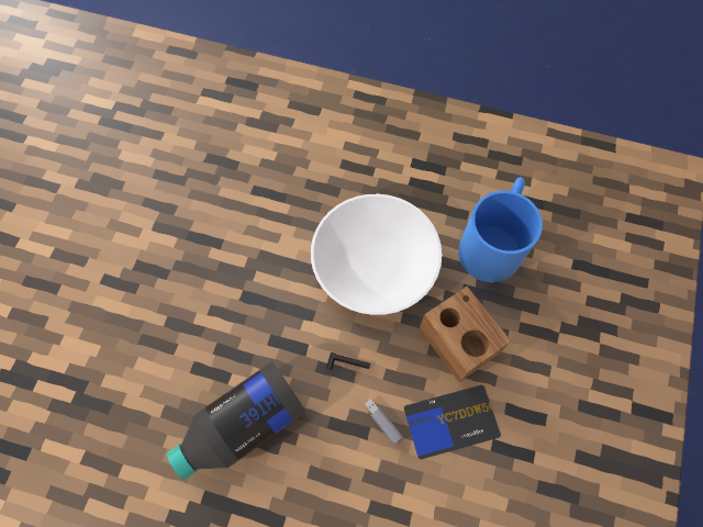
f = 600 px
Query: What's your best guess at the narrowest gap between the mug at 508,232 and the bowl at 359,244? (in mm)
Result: 25
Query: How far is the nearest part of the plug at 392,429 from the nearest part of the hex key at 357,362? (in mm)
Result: 32
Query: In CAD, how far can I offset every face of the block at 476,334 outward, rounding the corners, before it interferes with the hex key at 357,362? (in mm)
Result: 64
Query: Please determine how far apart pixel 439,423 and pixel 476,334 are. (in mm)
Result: 96
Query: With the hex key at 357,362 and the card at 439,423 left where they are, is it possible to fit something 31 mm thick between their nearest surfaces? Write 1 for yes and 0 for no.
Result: 1
